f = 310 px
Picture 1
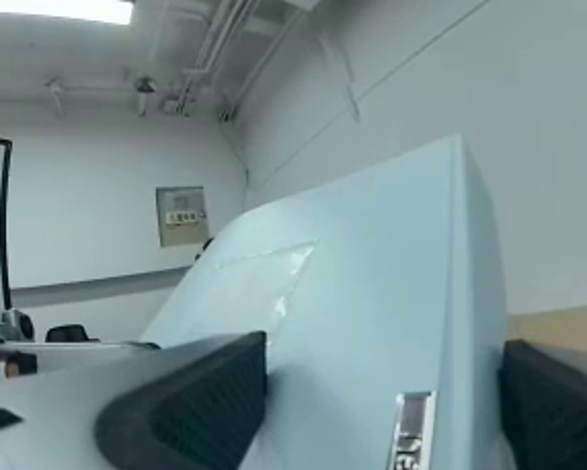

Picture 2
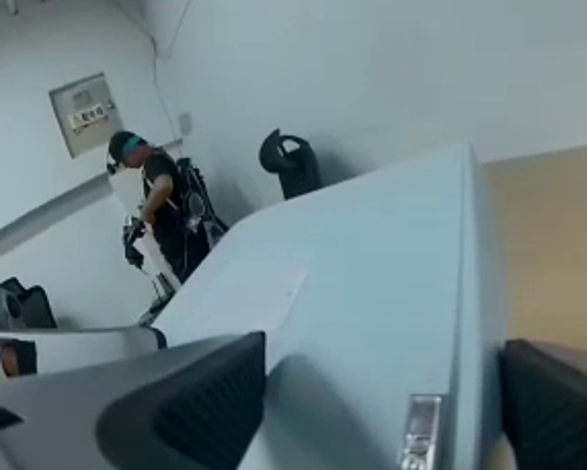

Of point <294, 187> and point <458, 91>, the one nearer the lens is point <458, 91>.
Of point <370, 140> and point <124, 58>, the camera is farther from point <124, 58>.
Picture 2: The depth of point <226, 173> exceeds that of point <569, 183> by 1.89 meters.
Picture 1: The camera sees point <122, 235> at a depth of 2.76 meters.
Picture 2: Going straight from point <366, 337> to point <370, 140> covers 1.13 meters.
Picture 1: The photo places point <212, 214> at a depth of 3.15 meters.
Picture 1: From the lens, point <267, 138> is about 2.82 meters away.
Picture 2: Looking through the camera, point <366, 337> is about 0.10 meters away.
